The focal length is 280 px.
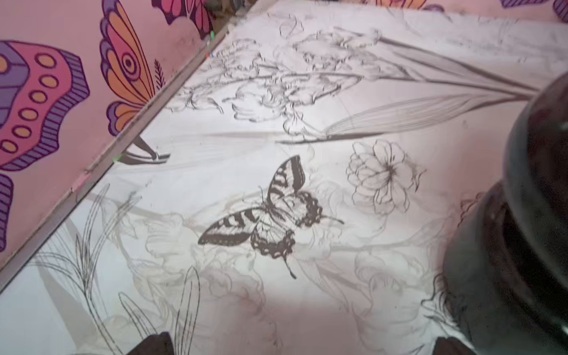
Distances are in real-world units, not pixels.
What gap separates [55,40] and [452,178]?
333 mm

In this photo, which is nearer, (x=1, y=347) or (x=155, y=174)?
(x=1, y=347)

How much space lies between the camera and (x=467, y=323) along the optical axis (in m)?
0.13

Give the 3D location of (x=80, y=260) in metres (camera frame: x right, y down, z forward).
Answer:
(-0.127, 0.050, 0.182)

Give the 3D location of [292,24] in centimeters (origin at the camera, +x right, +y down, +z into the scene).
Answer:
(1.2, -17.1, 34.5)

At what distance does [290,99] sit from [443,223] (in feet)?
0.53

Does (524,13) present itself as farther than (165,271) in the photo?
Yes

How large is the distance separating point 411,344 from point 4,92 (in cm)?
32.0

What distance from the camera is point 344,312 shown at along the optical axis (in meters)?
0.14

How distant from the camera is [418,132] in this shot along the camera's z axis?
218 millimetres

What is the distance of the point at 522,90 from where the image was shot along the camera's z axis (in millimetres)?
235

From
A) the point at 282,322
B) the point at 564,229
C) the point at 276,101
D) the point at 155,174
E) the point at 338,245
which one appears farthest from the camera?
the point at 276,101

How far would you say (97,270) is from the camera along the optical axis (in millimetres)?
177

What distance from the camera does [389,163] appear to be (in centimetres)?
20.2

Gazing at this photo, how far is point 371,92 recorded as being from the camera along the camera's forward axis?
0.25 meters

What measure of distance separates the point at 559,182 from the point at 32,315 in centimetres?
24.7

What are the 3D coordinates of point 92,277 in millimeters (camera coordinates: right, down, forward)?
(-115, 57, 174)

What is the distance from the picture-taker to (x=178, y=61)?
0.39 meters

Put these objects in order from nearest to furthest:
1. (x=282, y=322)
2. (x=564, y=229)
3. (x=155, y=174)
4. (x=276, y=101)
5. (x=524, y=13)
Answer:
(x=564, y=229)
(x=282, y=322)
(x=155, y=174)
(x=276, y=101)
(x=524, y=13)

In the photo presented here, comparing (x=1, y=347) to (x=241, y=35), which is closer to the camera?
(x=1, y=347)

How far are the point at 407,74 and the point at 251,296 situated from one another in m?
0.23

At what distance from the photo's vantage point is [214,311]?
153 millimetres

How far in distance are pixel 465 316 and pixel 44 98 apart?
339 mm
